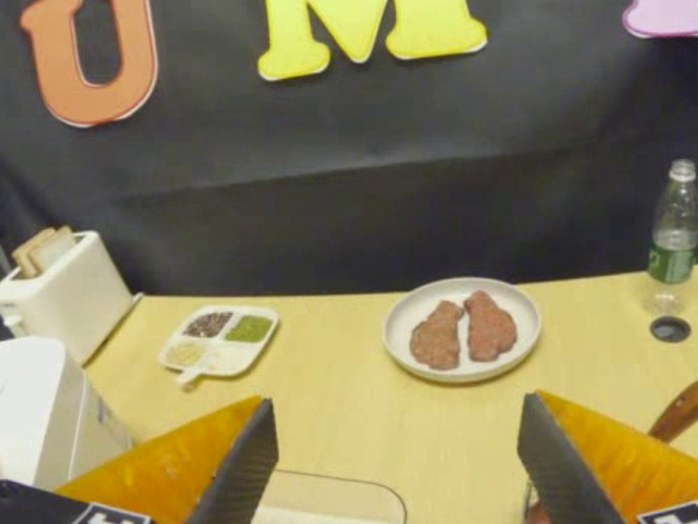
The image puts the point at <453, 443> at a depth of 470 mm.
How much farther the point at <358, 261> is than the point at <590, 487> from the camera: 752 mm.
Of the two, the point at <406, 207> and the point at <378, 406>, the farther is the point at <406, 207>.
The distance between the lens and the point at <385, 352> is 629 mm.
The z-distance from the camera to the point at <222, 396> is 599 mm.
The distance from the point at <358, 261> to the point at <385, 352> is 252 mm.
